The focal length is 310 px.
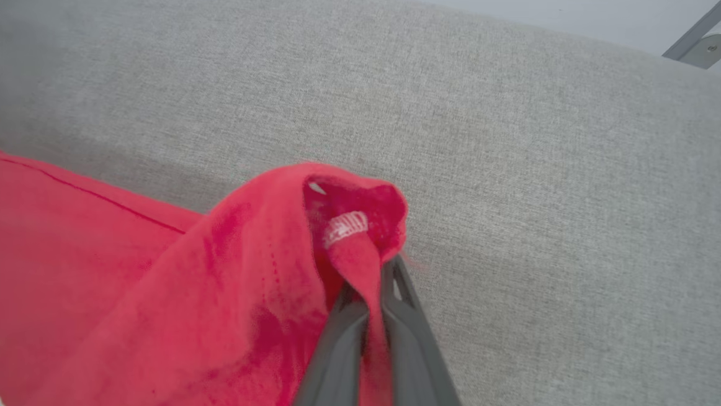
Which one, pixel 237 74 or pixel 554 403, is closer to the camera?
pixel 554 403

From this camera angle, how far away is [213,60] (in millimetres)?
211

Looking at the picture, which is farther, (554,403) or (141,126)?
(141,126)

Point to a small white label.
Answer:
(345, 228)

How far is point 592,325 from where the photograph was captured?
0.15 metres

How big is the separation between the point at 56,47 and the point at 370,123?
0.24m

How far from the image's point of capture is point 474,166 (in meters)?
0.18

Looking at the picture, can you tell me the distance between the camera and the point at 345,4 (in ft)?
0.76

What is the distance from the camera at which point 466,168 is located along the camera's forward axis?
18.0 centimetres

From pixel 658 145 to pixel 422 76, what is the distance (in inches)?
6.33

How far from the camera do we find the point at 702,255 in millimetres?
164

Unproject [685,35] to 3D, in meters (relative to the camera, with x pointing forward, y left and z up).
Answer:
(0.328, -0.380, 0.197)

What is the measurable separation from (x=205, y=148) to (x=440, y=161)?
141 millimetres

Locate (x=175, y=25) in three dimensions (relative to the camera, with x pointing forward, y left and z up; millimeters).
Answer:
(225, 136, 130)

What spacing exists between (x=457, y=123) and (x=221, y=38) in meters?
0.18

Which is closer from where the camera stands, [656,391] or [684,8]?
[656,391]

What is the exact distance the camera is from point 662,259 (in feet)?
0.53

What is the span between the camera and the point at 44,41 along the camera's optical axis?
0.23 meters
